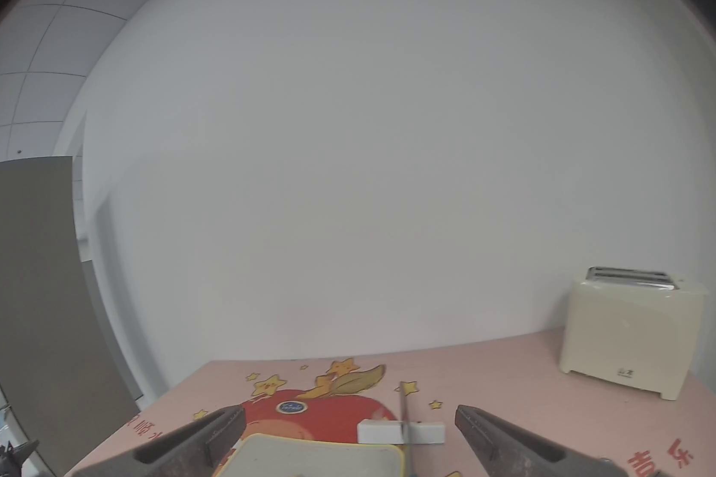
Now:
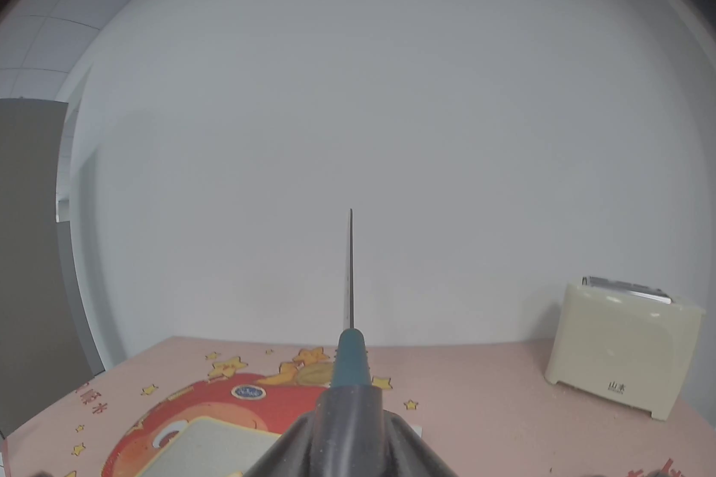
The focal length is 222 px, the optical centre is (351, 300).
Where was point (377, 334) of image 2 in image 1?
[399, 339]
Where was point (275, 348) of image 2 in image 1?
[309, 363]
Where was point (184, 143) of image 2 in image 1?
[194, 184]
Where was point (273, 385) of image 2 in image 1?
[312, 398]
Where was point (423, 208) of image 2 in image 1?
[429, 220]
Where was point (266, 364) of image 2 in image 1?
[302, 380]
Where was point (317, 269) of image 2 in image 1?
[338, 288]
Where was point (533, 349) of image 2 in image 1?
[548, 339]
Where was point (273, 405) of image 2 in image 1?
[315, 416]
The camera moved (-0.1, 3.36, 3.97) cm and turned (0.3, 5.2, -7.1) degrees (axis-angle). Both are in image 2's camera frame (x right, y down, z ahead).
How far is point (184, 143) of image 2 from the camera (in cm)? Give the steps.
In image 1: (194, 184)
Lens distortion: too large to triangulate
Depth by eye ≈ 41.0 cm
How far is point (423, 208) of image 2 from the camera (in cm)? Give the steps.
In image 1: (429, 220)
Lens distortion: too large to triangulate
Depth by eye ≈ 37.8 cm
